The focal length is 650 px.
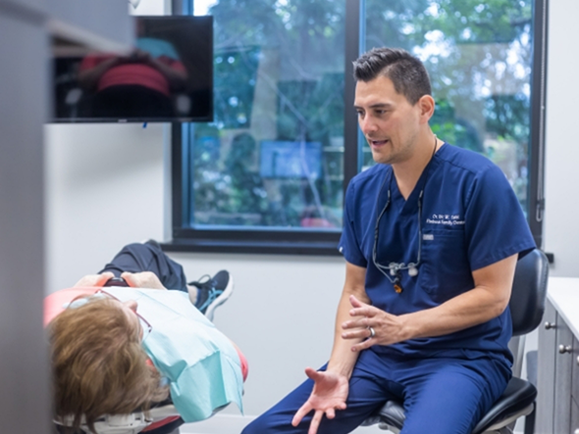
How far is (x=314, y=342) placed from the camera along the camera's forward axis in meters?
2.57

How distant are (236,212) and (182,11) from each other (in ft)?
2.85

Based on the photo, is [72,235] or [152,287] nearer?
[152,287]

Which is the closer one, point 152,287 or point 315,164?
point 152,287

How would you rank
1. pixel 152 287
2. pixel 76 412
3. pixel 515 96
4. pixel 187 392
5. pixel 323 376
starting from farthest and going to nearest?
pixel 515 96 > pixel 152 287 > pixel 323 376 > pixel 187 392 > pixel 76 412

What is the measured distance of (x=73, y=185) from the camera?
2.68 metres

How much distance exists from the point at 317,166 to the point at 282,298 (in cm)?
57

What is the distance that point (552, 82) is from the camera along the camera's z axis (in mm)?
2353

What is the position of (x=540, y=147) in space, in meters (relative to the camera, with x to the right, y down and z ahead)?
(0.94, -0.26, 2.44)

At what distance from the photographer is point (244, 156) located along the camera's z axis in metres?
2.78

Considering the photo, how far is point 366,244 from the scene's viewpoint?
5.46ft

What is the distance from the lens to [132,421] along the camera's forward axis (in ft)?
3.82

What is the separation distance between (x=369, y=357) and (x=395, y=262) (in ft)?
0.79

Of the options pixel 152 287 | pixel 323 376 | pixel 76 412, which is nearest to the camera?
pixel 76 412

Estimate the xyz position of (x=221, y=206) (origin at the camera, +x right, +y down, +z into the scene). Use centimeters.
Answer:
(-29, -5, 282)

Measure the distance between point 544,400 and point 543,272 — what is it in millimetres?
517

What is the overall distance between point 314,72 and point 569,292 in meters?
1.36

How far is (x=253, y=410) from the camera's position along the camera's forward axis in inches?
104

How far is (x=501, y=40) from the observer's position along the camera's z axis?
254 cm

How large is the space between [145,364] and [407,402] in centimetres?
62

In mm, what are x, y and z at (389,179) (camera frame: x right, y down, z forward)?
(254, -95, 1669)

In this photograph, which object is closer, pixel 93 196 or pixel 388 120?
pixel 388 120

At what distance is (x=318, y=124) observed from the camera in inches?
107
